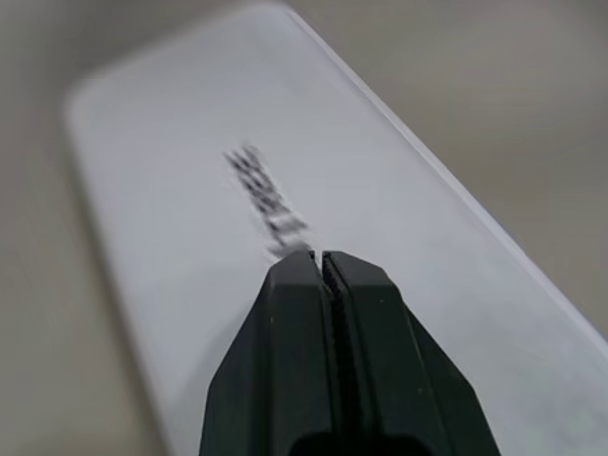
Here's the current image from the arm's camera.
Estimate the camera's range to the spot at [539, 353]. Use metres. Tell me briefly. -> 0.097 m from the camera.
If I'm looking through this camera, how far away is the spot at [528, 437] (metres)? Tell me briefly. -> 0.091 m from the camera.
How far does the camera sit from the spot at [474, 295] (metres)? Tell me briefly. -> Somewhere near 0.105 m.
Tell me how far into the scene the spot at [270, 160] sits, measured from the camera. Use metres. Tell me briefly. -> Estimated at 0.130 m.
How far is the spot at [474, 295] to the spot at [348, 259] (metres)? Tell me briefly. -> Best guess: 0.031 m.
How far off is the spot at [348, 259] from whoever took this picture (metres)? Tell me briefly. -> 0.089 m from the camera.
